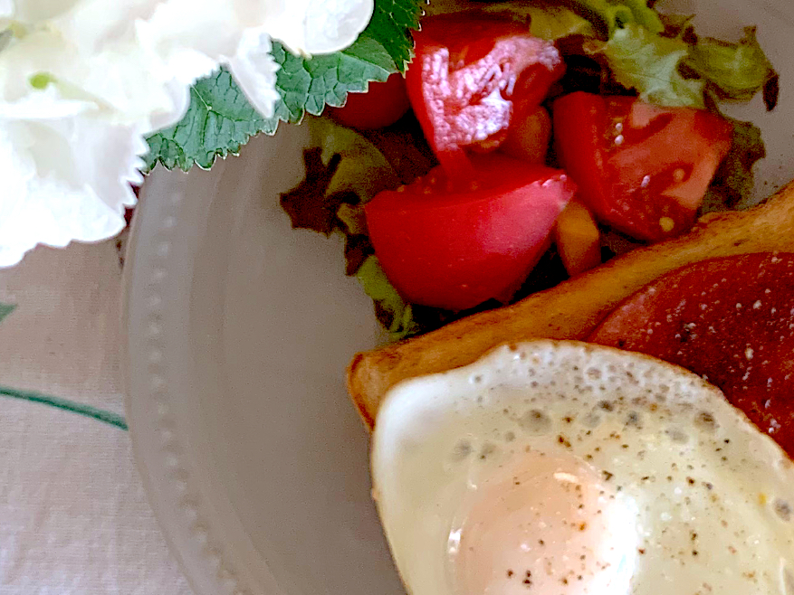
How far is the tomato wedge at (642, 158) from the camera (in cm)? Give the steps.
Opposite edges: (554, 141), (731, 141)
Real span ~ 4.0 cm
Span in pixels = 731 - 554 = 177 px
Focal length ~ 2690 px
Distance from the camera = focal length * real span / span in pixels = 2690 * 4.0 / 177 = 60.8 cm
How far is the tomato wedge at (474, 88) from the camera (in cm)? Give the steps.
Opposite edges: (405, 75), (562, 75)
Real span ~ 3.5 cm
Span in pixels = 562 - 405 = 157 px
Distance from the camera = focal length * real span / span in pixels = 2690 * 3.5 / 157 = 60.0 cm
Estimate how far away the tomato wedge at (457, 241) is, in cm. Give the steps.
Opposite edges: (364, 205), (564, 205)
Real span ~ 4.5 cm
Span in pixels = 564 - 364 = 200 px
Distance from the camera = focal length * real span / span in pixels = 2690 * 4.5 / 200 = 60.5 cm
